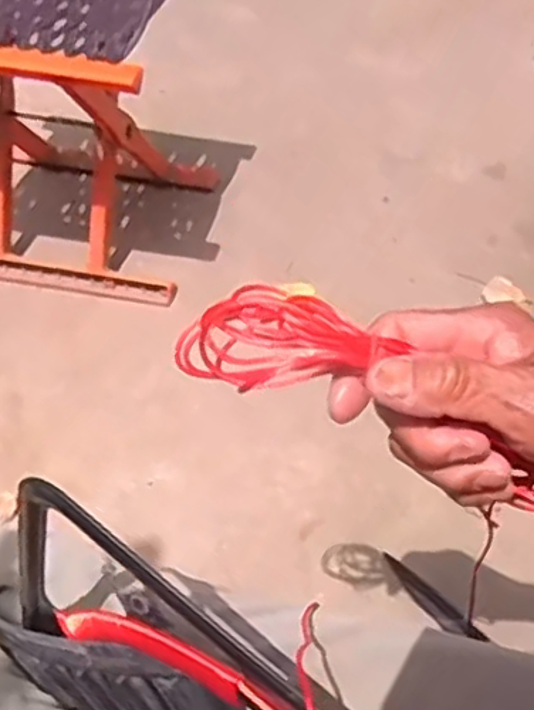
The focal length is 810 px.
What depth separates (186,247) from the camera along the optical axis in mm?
1129

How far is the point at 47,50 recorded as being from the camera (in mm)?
841

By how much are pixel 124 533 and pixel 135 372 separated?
21.1 centimetres

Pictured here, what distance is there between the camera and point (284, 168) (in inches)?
48.86

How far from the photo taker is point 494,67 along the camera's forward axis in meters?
1.456

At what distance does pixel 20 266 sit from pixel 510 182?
0.729 metres

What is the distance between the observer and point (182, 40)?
1435mm

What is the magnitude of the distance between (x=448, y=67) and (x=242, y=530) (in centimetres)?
98.2

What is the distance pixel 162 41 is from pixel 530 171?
25.87 inches

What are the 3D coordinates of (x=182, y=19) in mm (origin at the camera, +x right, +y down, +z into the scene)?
(-143, -588, 1467)

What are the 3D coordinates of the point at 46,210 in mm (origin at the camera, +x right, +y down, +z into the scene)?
(-307, -201, 1185)

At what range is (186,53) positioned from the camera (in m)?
1.429

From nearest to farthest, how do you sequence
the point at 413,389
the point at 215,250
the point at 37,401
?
the point at 413,389, the point at 37,401, the point at 215,250

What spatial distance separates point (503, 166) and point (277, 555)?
0.750 metres

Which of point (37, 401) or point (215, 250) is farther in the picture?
point (215, 250)

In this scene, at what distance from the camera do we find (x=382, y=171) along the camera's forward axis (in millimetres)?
1229

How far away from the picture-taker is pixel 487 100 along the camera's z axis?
1376 millimetres

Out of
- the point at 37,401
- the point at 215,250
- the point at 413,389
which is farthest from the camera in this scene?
the point at 215,250

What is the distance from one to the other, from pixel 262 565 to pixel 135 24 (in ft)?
1.934

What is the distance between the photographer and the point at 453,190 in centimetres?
121.4

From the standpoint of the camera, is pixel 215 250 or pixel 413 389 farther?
pixel 215 250

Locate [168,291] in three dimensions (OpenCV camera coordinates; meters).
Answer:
(-0.125, -0.080, 1.071)
